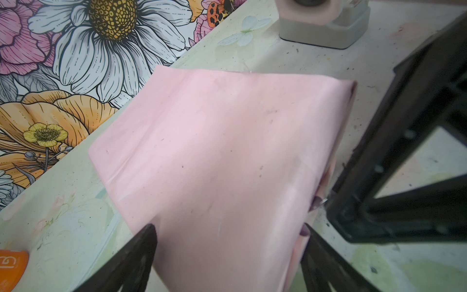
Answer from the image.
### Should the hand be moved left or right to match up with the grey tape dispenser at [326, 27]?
That's right.

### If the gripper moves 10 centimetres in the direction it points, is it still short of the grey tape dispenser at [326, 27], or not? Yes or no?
Yes

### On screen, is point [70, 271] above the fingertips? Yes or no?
No.

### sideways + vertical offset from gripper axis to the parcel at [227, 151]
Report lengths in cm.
The alignment correction needed for the parcel at [227, 151] in the gripper's own frame is 0.1 centimetres right and 3.4 centimetres up.

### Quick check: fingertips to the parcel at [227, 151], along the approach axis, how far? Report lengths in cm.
I'd say 3.1 centimetres.

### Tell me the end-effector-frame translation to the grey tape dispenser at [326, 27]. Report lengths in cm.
You'd move 13.4 centimetres right, 11.5 centimetres up and 19.4 centimetres forward.

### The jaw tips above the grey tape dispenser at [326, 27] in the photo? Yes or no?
No.

